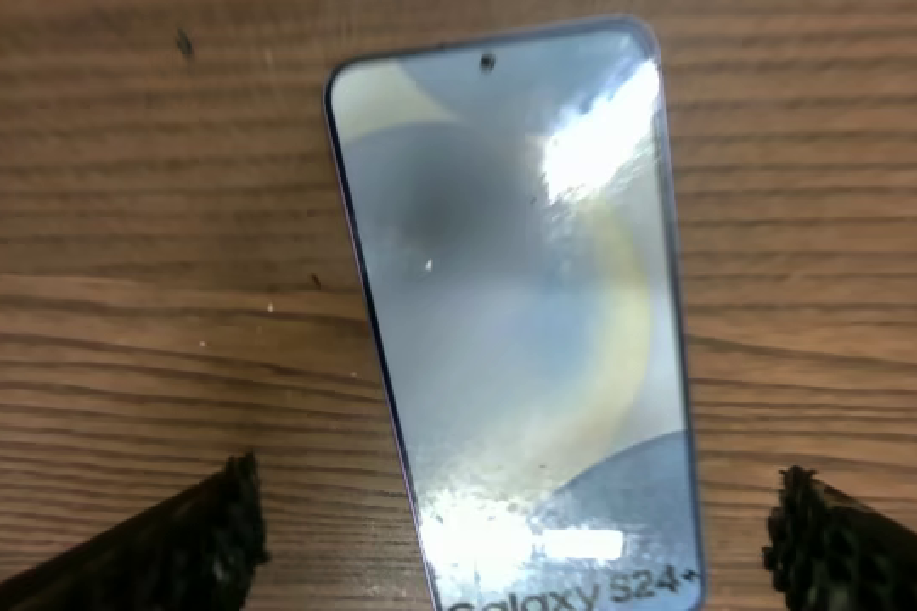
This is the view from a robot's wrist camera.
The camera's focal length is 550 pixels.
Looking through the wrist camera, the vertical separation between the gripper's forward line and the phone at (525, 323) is 0.009 metres up.
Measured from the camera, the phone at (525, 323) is 0.136 metres away.
